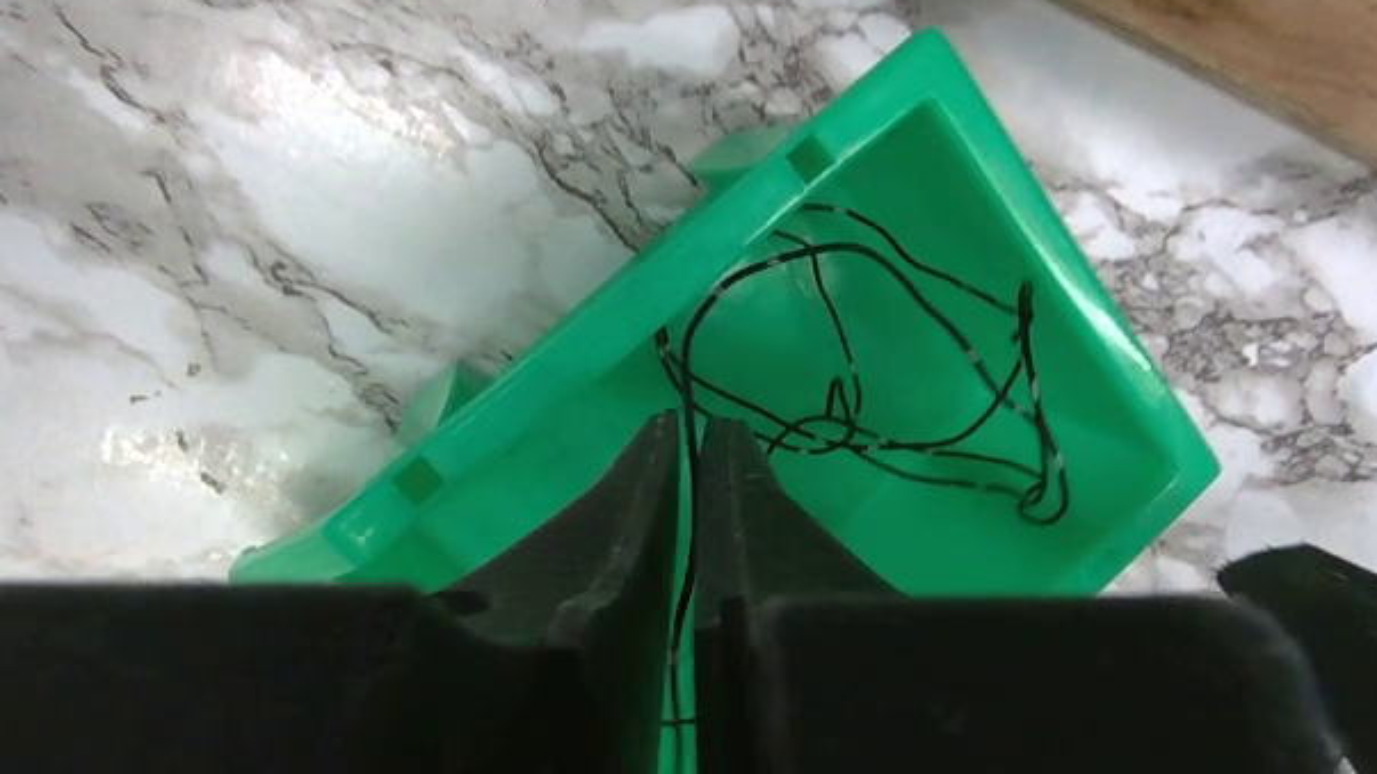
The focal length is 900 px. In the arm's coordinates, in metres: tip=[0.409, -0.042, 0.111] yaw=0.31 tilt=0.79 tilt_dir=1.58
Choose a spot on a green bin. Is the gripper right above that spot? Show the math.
Green bin: at (960, 170)
Going straight down, the gripper lands at: (615, 359)
Gap right in the image ≈ 0.058 m
Gap up in the image ≈ 0.046 m
Image right, in the arm's axes = (cos(yaw), sin(yaw)) = (cos(0.31), sin(0.31)) = (0.952, 0.305)
Image up, in the arm's axes = (-sin(yaw), cos(yaw)) = (-0.305, 0.952)
Move = gap right · image right + gap up · image up = 0.058 · (0.952, 0.305) + 0.046 · (-0.305, 0.952) = (0.041, 0.061) m
Target = tip + move = (0.409, -0.042) + (0.041, 0.061) = (0.450, 0.019) m
Distance to move = √(0.041² + 0.061²) = 0.073 m
Lined up (within 0.02 m)? 0.073 ≥ 0.02, so no
